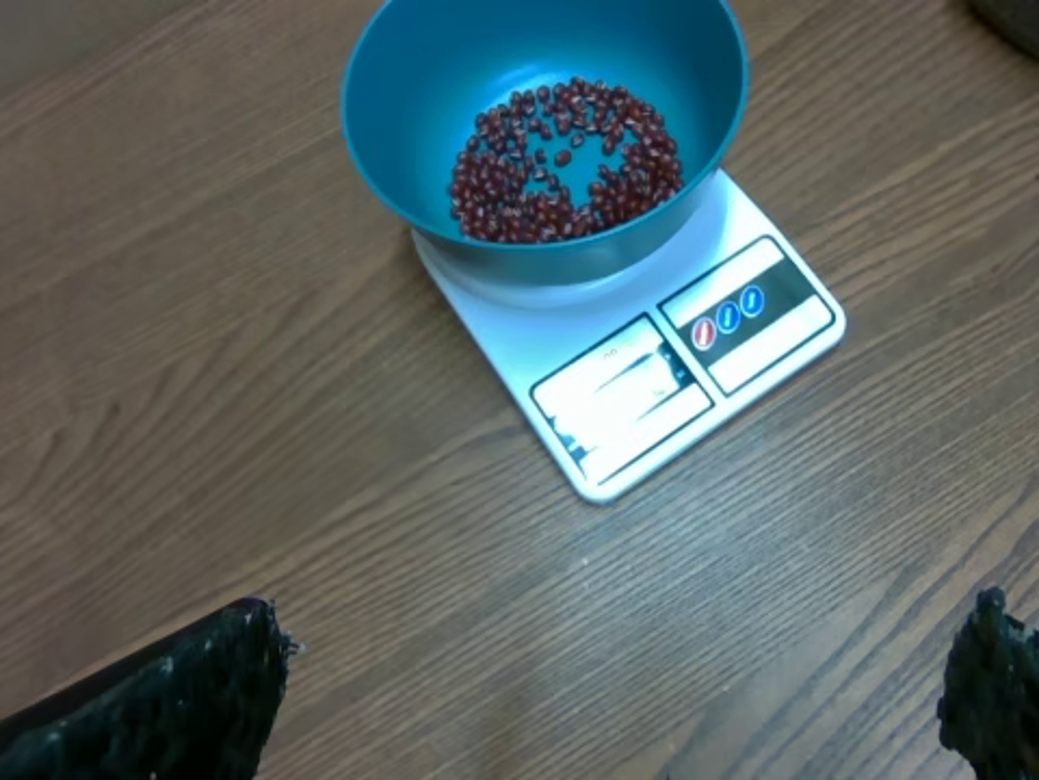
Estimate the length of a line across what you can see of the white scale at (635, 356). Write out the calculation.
Real size ≈ 15.0 cm
Edges: (500, 375), (754, 205)
Size in the image = √((754 − 500)² + (375 − 205)²) = 306 px
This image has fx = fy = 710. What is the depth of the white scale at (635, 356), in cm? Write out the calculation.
Depth = focal length × real size / size in the image = 710 × 15.0 / 306 = 34.8 cm
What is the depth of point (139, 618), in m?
0.319
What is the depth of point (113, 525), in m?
0.336
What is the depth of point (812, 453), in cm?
32.7
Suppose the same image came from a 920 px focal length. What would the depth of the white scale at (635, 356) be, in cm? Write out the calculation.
Depth = focal length × real size / size in the image = 920 × 15.0 / 306 = 45.1 cm
